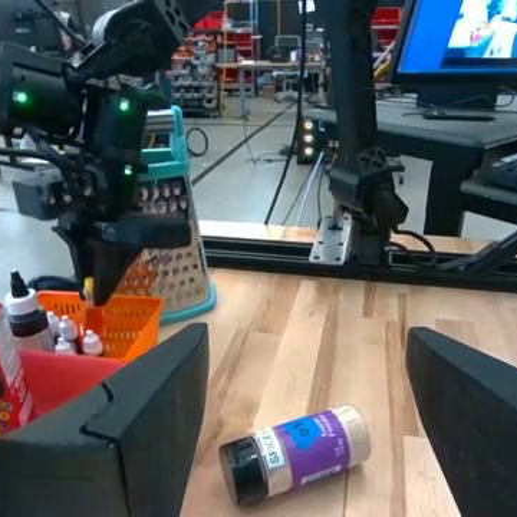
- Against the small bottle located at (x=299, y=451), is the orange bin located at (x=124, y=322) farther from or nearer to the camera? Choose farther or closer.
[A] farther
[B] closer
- A
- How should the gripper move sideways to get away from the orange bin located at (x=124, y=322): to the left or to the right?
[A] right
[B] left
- A
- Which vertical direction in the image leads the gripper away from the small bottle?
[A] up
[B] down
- A
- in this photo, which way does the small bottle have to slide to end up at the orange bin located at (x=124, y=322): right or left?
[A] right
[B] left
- B
